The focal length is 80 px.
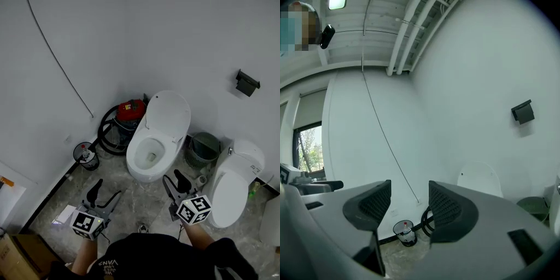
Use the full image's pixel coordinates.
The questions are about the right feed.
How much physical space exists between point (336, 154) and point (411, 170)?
94.0 cm

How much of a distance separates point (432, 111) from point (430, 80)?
527 millimetres

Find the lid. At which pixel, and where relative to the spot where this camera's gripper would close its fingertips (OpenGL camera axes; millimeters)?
(480, 177), offset (497, -234, -445)

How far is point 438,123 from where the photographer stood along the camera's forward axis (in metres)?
1.275

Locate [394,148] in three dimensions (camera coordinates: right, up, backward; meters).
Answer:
(-0.319, -0.101, -1.005)

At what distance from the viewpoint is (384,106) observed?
1.092m

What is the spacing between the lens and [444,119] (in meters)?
1.166

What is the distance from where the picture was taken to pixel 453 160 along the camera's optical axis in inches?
45.49

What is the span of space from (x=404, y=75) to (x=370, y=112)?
4.200ft

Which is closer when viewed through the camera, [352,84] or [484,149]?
[484,149]

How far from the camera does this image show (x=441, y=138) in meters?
1.271

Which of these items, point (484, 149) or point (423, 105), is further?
point (423, 105)

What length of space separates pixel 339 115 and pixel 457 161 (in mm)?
1698

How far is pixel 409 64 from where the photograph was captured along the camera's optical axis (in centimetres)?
139.5

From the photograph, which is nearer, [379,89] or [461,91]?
[461,91]

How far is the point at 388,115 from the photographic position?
3.570 feet

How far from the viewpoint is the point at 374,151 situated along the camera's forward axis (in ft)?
2.869

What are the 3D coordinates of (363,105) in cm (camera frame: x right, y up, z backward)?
(-76.9, 48.7, -94.4)
